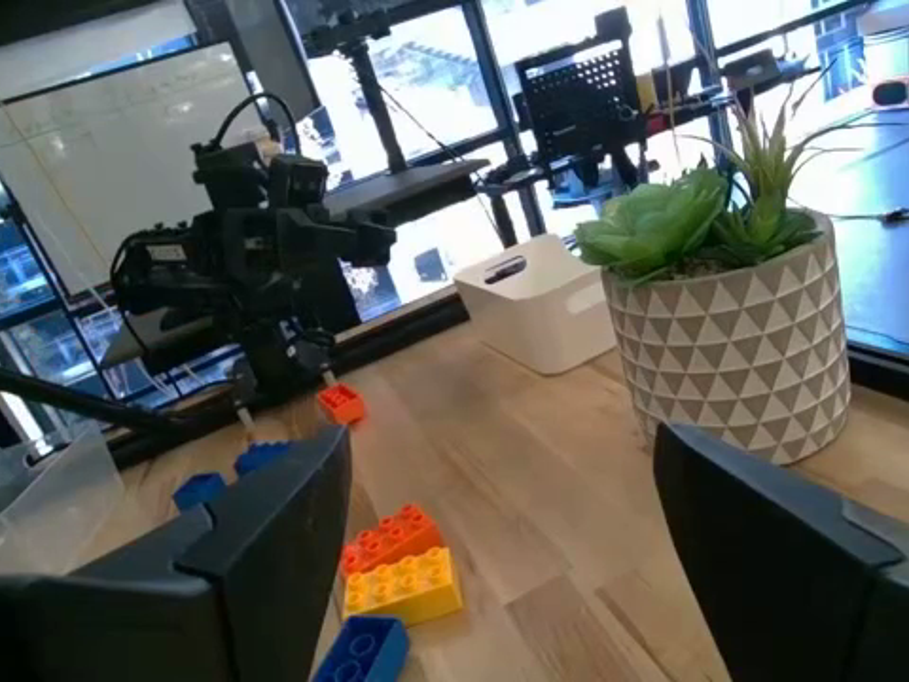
How far to the side of the end effector does the yellow-orange brick located at (408, 590) lie?
Answer: The left/right displacement of the yellow-orange brick located at (408, 590) relative to the tool tip is 0.03 meters to the left.
How far to the side of the end effector does the red-orange block located at (404, 537) lie?
Answer: The left/right displacement of the red-orange block located at (404, 537) relative to the tool tip is 0.04 meters to the left.
How far to the side of the end effector does the white bin located at (534, 304) lie?
Answer: The left/right displacement of the white bin located at (534, 304) relative to the tool tip is 0.06 meters to the right.
How far to the side of the end effector does the blue plastic brick located at (377, 654) lie?
Answer: The left/right displacement of the blue plastic brick located at (377, 654) relative to the tool tip is 0.05 meters to the left.
